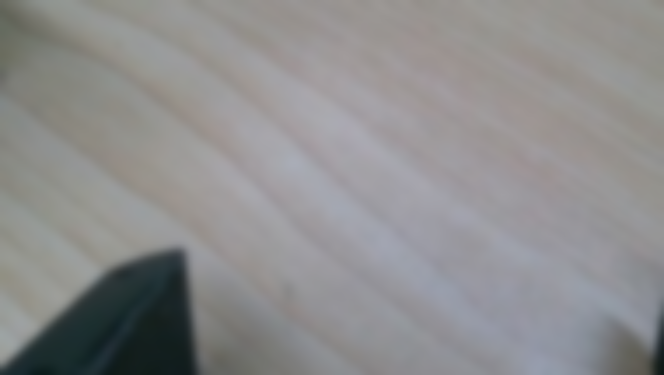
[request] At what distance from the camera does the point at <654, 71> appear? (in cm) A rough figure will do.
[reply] The z-distance from the camera to the point at <654, 71> is 13 cm.
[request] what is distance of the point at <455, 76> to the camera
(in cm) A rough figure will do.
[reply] The point at <455, 76> has a depth from the camera of 14 cm.
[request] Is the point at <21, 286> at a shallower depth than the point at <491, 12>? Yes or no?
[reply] yes
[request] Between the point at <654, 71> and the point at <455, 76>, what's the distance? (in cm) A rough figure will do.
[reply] The vector from the point at <654, 71> to the point at <455, 76> has a length of 4 cm.
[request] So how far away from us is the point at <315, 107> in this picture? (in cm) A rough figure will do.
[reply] The camera is separated from the point at <315, 107> by 13 cm.
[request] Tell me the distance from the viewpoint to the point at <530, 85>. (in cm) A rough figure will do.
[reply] The distance from the camera to the point at <530, 85> is 13 cm.
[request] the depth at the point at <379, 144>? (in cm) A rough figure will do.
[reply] In camera coordinates, the point at <379, 144> has a depth of 13 cm.
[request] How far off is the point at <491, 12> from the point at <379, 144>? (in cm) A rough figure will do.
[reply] The vector from the point at <379, 144> to the point at <491, 12> has a length of 5 cm.
